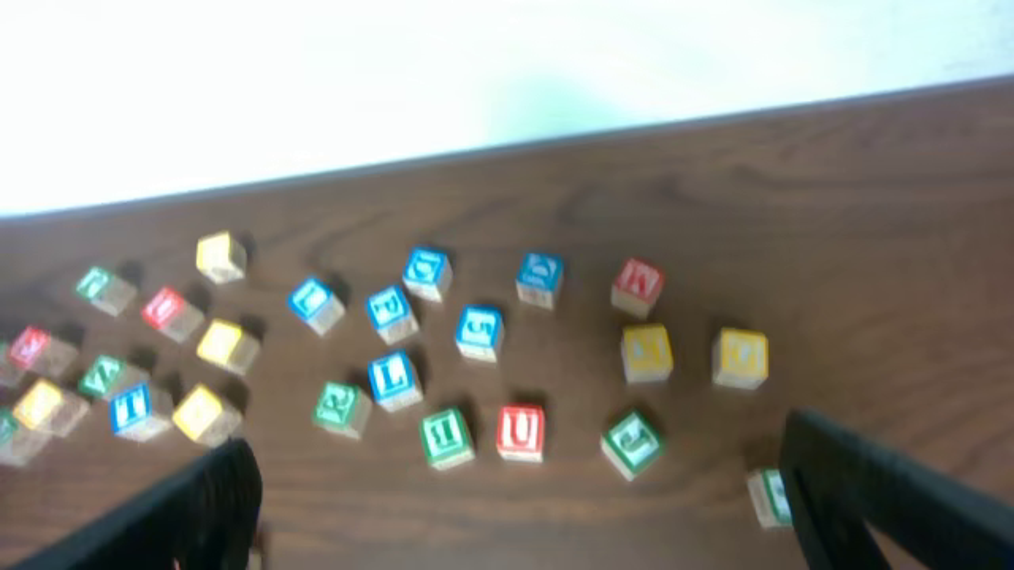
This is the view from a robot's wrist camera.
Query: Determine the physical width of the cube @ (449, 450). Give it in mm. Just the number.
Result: 32
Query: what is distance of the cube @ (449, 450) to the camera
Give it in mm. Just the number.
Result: 353
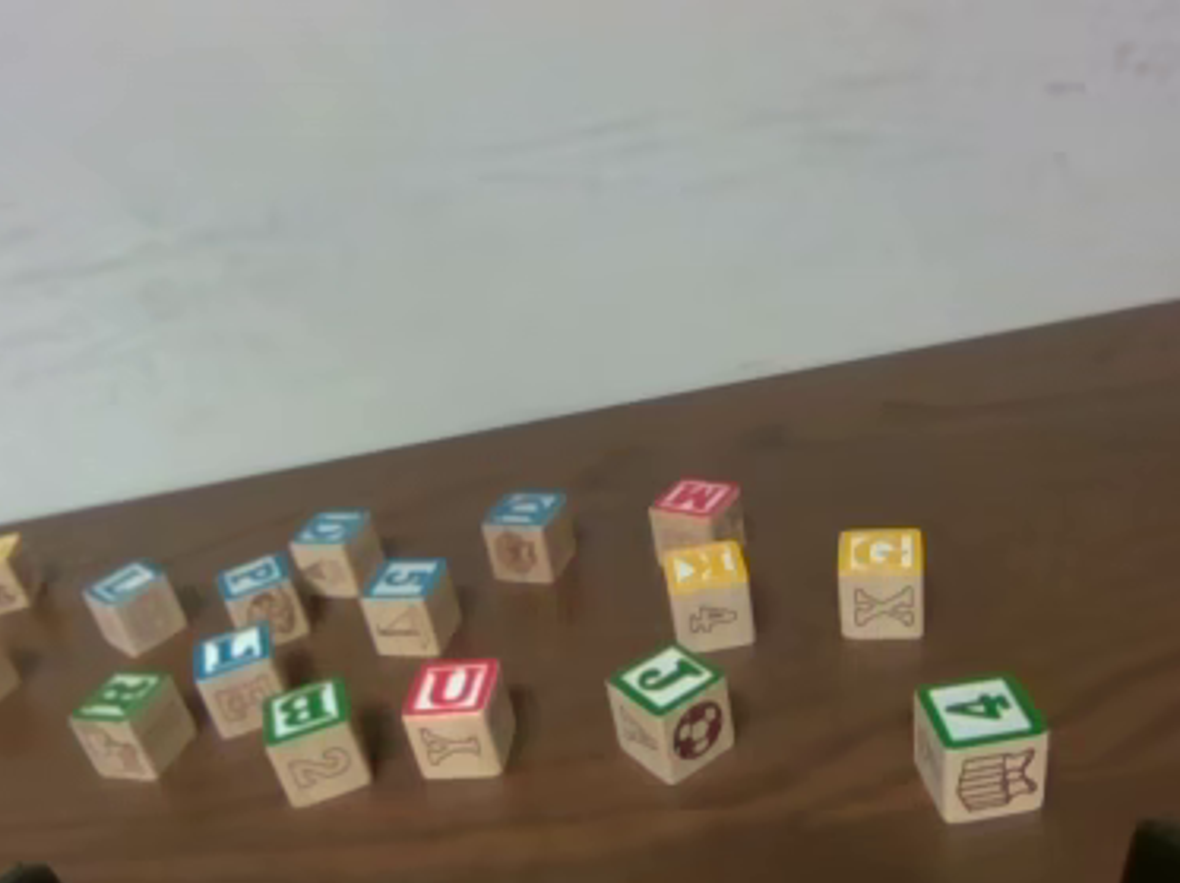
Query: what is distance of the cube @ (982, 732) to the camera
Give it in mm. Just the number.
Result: 297
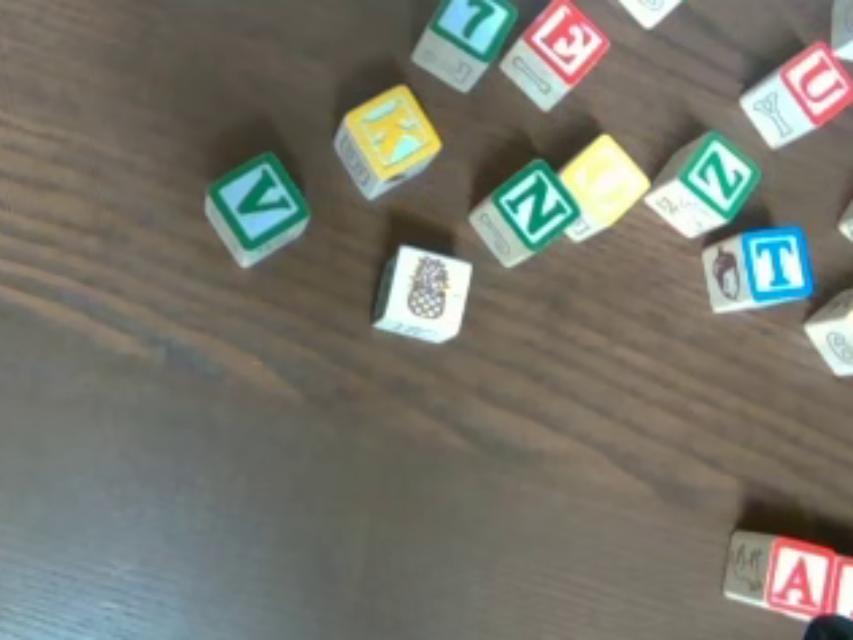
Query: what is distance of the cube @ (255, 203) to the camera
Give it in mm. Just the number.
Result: 336
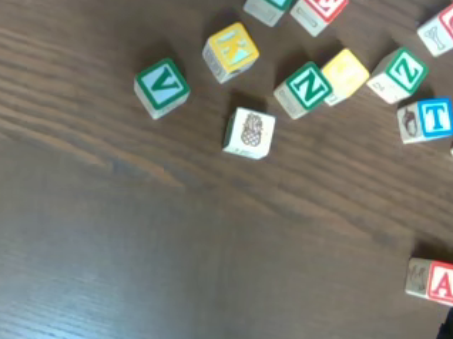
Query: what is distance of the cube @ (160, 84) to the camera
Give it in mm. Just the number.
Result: 335
